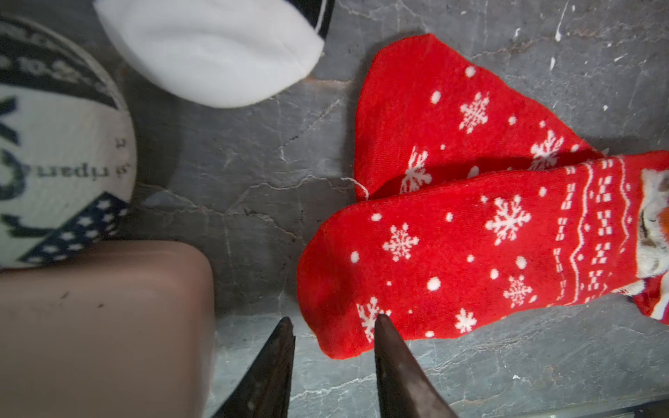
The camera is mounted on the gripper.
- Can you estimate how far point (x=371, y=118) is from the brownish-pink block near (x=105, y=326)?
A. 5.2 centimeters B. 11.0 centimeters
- B.
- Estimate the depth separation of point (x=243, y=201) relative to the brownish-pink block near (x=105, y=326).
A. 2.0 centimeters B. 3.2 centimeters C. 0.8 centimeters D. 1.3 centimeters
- B.
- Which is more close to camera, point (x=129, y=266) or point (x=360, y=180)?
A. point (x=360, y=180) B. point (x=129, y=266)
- B.
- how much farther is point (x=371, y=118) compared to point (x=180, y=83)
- 2.2 centimeters
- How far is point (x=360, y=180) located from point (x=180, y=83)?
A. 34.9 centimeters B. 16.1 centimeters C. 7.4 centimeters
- C.
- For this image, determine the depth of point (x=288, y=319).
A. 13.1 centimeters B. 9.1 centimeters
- B.
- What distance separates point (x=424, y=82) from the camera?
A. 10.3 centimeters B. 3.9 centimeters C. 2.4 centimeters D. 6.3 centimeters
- A.
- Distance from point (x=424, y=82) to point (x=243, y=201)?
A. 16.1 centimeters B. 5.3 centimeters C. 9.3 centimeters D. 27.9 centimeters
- C.
